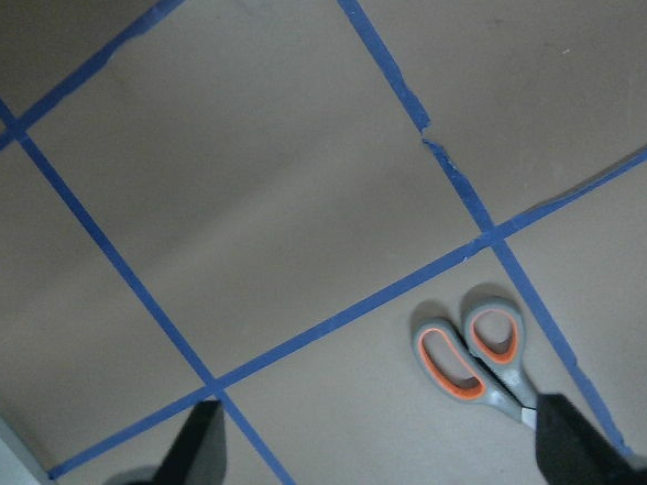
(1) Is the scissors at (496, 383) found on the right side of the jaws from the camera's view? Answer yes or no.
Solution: yes
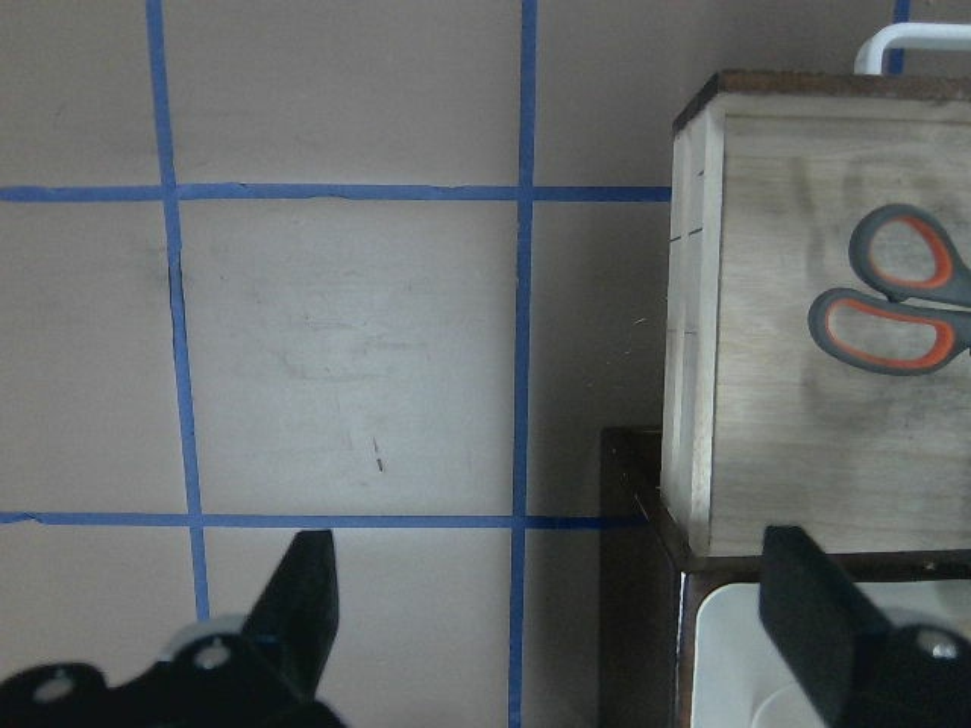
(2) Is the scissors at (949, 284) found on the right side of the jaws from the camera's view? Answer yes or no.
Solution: yes
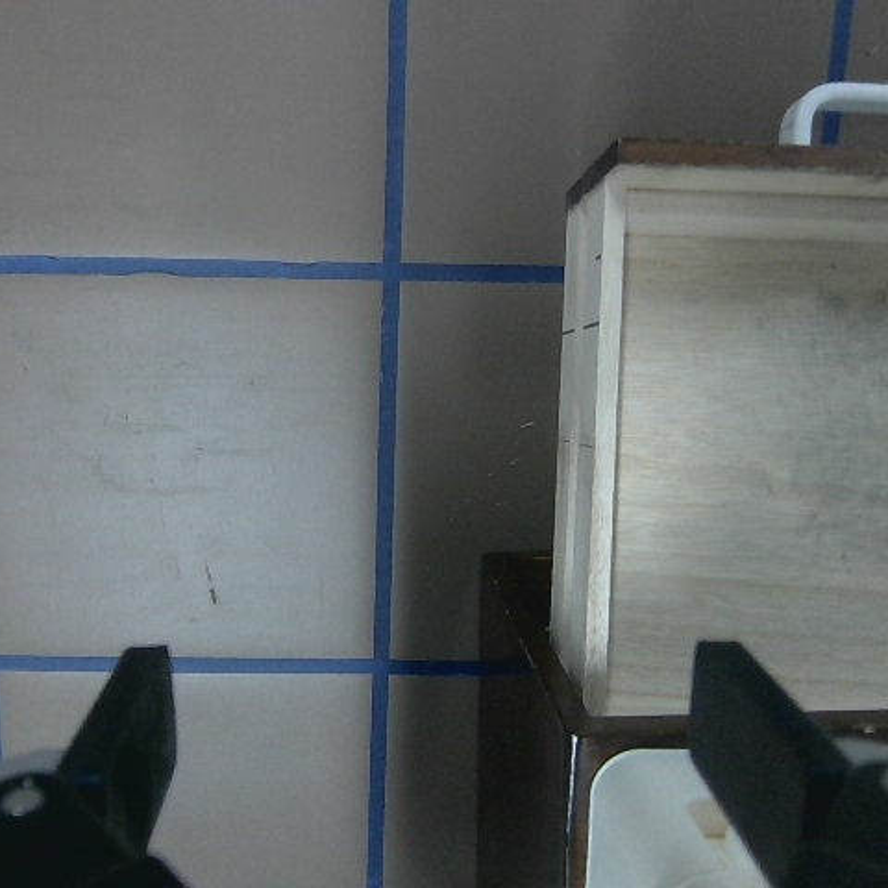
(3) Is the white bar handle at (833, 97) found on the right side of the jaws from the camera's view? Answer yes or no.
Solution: yes
